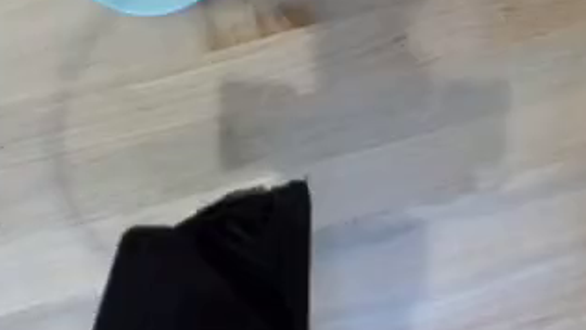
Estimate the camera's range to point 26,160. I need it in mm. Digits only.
459
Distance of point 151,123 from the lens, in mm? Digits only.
458
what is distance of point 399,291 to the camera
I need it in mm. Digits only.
486
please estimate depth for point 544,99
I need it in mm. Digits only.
465
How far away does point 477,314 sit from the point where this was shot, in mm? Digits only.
491
